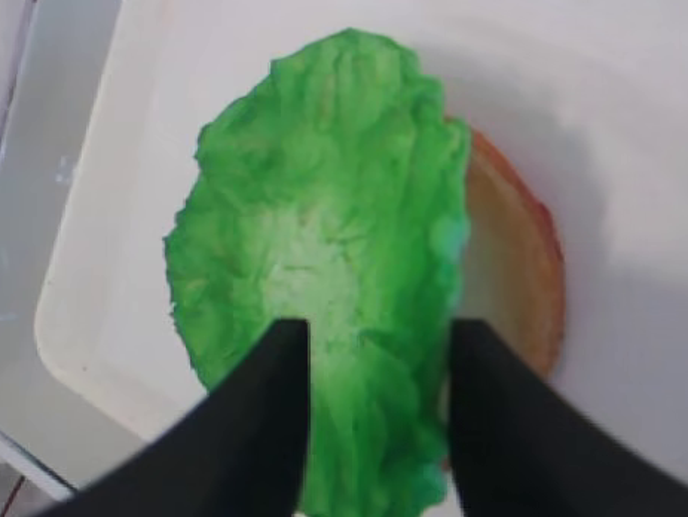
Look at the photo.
Which sits in front relative to the camera, the spot at pixel (66, 214) or the spot at pixel (242, 75)? spot at pixel (242, 75)
So how far is the spot at pixel (244, 309) from the spot at pixel (66, 214) in metres? A rough figure will do. 0.14
How far into the scene is the spot at pixel (155, 141), counting from the camera in metres? A rough figure will do. 0.24
What distance is the spot at pixel (244, 309) from the camera at in metres? A rough figure will do. 0.14
Is the spot at pixel (134, 424) nearer the camera than the spot at pixel (358, 363), or is it the reverse? spot at pixel (358, 363)
Say the depth of the spot at pixel (390, 125). Measure in metres. A rough figure will do. 0.13
